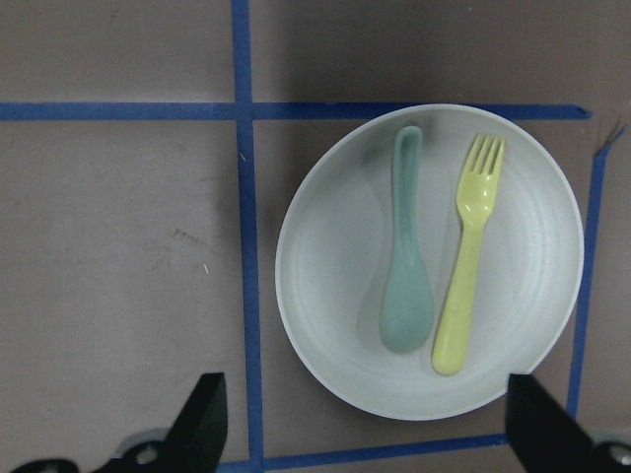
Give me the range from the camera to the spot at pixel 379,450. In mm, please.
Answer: Approximately 342 mm.
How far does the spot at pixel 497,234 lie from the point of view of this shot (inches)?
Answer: Approximately 12.6 in.
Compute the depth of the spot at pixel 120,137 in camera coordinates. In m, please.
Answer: Approximately 0.270 m.
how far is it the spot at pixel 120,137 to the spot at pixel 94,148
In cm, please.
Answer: Approximately 1.7 cm.
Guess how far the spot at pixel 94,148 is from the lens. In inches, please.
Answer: Approximately 10.6 in.
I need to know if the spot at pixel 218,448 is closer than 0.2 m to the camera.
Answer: Yes.
